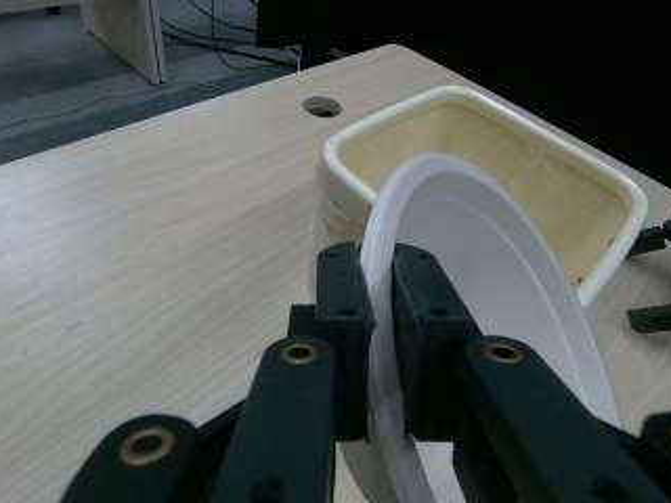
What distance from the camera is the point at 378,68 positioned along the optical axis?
26.28 inches

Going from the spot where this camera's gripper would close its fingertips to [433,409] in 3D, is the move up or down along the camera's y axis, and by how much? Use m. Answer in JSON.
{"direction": "down", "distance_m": 0.020}

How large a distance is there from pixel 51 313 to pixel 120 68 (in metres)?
1.74

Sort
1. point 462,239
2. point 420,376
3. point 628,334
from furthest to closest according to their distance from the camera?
point 628,334 → point 462,239 → point 420,376

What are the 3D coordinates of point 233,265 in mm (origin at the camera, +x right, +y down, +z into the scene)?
(-84, 11, 378)

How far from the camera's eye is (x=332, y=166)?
23.9 centimetres

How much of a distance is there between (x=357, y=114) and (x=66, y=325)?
15.80 inches

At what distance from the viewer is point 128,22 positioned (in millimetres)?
1658

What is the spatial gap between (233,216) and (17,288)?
0.569 feet

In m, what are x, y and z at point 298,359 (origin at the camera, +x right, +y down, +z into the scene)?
(-0.006, 0.017, 0.070)

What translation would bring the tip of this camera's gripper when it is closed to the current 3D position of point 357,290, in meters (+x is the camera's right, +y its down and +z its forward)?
(-0.006, 0.000, -0.026)

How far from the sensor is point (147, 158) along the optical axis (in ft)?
1.49

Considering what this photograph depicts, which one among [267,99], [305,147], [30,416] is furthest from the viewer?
[267,99]

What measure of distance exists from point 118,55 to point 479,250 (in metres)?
2.03

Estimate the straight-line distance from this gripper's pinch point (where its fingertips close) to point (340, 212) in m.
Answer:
0.14

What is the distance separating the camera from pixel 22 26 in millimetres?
1863

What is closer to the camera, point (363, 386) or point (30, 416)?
point (363, 386)

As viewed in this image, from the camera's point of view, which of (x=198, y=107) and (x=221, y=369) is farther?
(x=198, y=107)

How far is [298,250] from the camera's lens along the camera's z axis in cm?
40.0

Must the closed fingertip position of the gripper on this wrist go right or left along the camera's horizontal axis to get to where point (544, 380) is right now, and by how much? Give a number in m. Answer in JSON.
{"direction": "right", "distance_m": 0.019}

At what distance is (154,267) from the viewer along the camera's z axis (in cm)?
36.5

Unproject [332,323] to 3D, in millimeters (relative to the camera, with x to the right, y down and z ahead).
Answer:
(-1, 12, 77)

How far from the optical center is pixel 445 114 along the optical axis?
332 millimetres

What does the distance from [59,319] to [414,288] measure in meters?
0.32

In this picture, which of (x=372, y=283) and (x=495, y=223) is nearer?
(x=372, y=283)

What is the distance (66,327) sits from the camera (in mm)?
318
